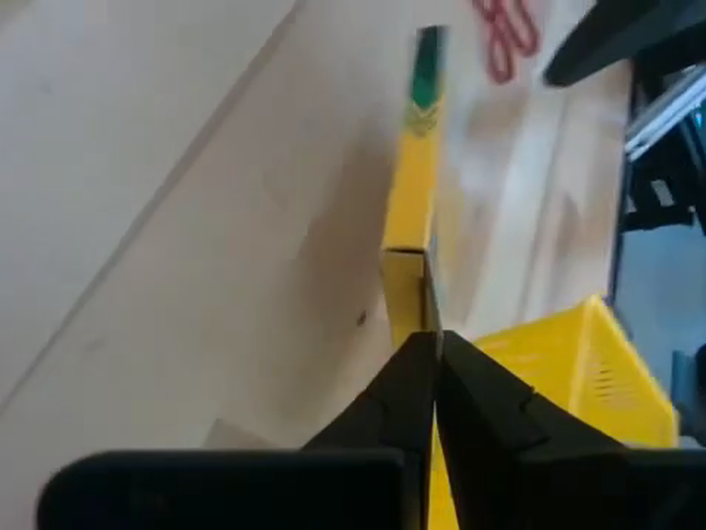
Between the point at (x=277, y=346) and the point at (x=658, y=127), what's the distance in millimetres? Number only.
409
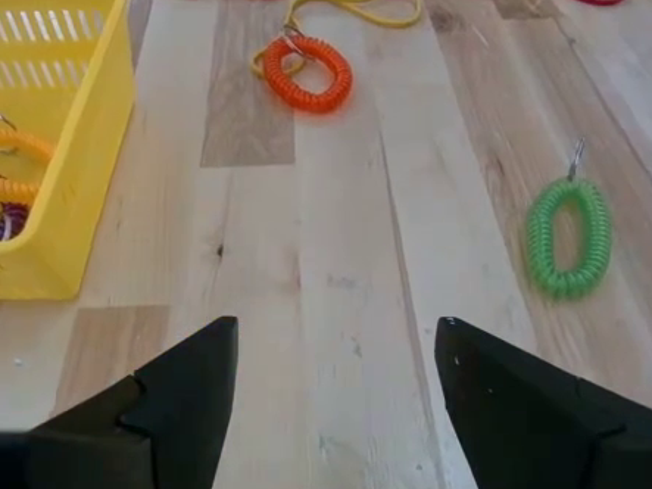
Between the point at (x=386, y=324) and the point at (x=255, y=25), what's the distance in millimetres? Number only.
211
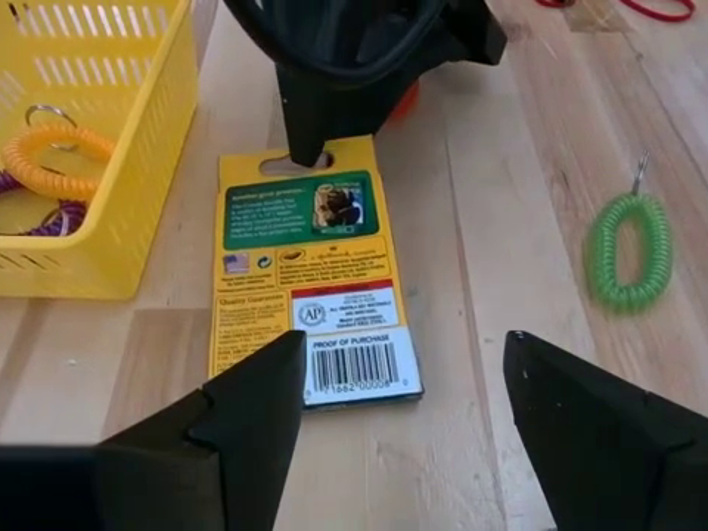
Between the point at (x=102, y=103) and the point at (x=480, y=453), what's the distance in millimetres? Number only.
247
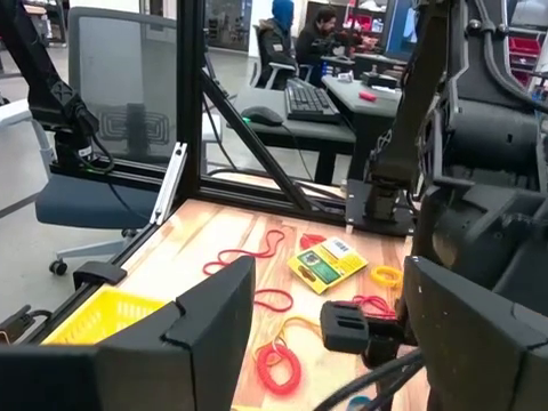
Between the point at (x=315, y=256) and the point at (x=480, y=126), what's the distance in millimetres? Number only.
338
